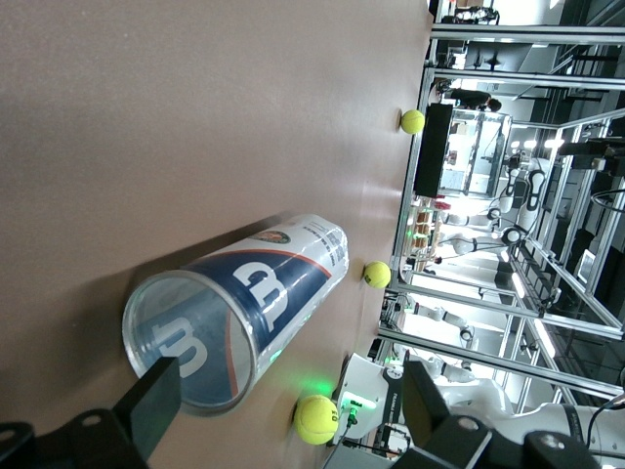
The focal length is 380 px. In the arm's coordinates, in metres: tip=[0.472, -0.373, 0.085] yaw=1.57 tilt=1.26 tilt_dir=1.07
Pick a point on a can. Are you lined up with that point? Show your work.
Can: pixel (183, 318)
Going straight down, the gripper lands at: (124, 331)
Gap right in the picture ≈ 0.034 m
Gap up in the picture ≈ -0.020 m, after correcting for the viewing angle (in raw pixels, the point is above the landing spot)
Picture right, in the arm's axes = (cos(yaw), sin(yaw)) = (cos(1.57), sin(1.57)) = (0.001, 1.000)
Picture up, in the arm's axes = (-sin(yaw), cos(yaw)) = (-1.000, 0.001)
Move = gap right · picture right + gap up · picture up = 0.034 · (0.001, 1.000) + (-0.020) · (-1.000, 0.001) = (0.020, 0.034) m
New position = tip + move = (0.472, -0.373) + (0.020, 0.034) = (0.492, -0.339) m
Distance to move = √(0.020² + 0.034²) = 0.039 m
Lined up (within 0.02 m)? 0.039 ≥ 0.02, so no
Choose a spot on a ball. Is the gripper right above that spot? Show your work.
Ball: pixel (315, 419)
Going straight down, the gripper lands at: (124, 331)
Gap right in the picture ≈ 0.197 m
Gap up in the picture ≈ -0.355 m
Picture right, in the arm's axes = (cos(yaw), sin(yaw)) = (cos(1.57), sin(1.57)) = (0.001, 1.000)
Picture up, in the arm's axes = (-sin(yaw), cos(yaw)) = (-1.000, 0.001)
Move = gap right · picture right + gap up · picture up = 0.197 · (0.001, 1.000) + (-0.355) · (-1.000, 0.001) = (0.355, 0.197) m
New position = tip + move = (0.472, -0.373) + (0.355, 0.197) = (0.827, -0.176) m
Distance to move = √(0.355² + 0.197²) = 0.406 m
Lined up (within 0.02 m)? 0.406 ≥ 0.02, so no
